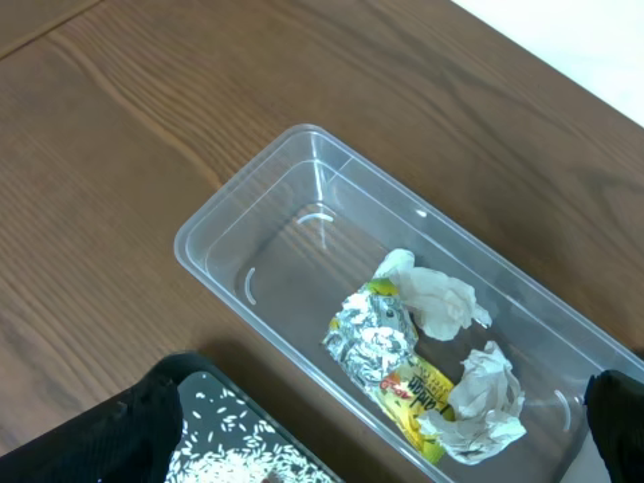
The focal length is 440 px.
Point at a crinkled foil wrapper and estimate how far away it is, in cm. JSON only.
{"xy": [370, 340], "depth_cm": 31.5}
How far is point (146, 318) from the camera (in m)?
0.345
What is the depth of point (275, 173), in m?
0.315
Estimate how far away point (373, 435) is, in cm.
32.8
